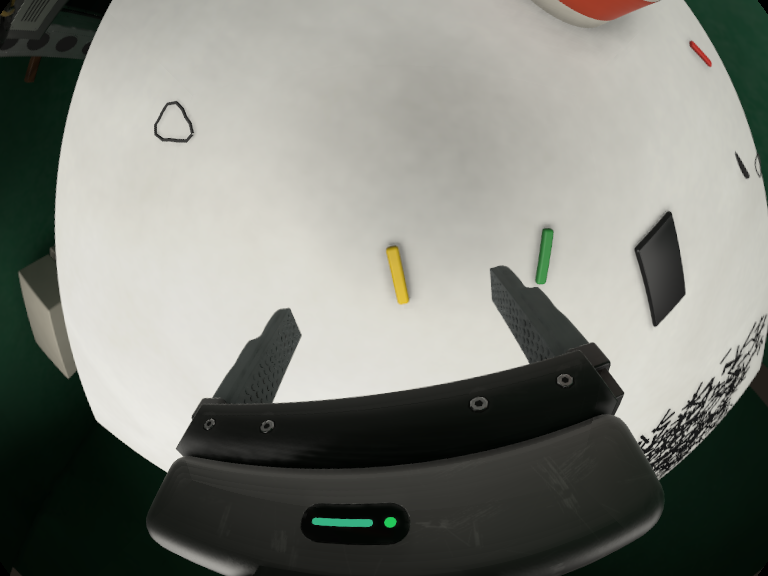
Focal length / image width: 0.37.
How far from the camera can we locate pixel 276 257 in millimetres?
246

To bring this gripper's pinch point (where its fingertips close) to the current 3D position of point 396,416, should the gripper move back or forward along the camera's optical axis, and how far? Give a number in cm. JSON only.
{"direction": "back", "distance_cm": 9.5}

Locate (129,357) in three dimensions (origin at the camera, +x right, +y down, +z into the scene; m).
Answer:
(-0.415, 0.113, 0.322)

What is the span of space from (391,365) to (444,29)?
324 mm

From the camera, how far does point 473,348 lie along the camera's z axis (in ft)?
0.936

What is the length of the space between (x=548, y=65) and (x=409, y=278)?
23.6 cm

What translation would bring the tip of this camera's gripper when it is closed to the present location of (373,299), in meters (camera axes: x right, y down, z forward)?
(-0.013, 0.002, 0.110)

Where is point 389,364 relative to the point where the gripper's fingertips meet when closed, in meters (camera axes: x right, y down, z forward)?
(0.003, 0.073, 0.144)

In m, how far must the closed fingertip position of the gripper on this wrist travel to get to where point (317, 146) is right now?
0.144

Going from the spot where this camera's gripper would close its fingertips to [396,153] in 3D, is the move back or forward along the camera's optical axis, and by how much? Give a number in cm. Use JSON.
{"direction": "forward", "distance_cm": 5.3}

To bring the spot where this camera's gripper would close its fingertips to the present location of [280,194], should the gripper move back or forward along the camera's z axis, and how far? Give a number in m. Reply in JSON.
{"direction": "forward", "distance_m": 0.069}

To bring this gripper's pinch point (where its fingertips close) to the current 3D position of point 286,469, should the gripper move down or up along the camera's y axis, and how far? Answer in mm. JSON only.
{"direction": "down", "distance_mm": 30}

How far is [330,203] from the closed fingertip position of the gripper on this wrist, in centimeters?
11.7

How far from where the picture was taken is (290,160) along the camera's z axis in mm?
208

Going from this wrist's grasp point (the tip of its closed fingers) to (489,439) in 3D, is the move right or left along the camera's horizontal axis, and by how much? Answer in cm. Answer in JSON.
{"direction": "right", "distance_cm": 1.7}

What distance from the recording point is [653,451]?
0.467 metres

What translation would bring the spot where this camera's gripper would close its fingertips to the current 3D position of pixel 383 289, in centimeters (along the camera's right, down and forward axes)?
(-0.4, -0.7, 10.5)

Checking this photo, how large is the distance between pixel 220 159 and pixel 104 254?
0.785 feet

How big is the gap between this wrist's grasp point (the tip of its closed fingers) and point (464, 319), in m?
0.141

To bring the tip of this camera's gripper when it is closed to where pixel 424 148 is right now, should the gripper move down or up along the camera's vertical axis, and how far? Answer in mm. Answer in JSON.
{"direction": "up", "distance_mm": 118}
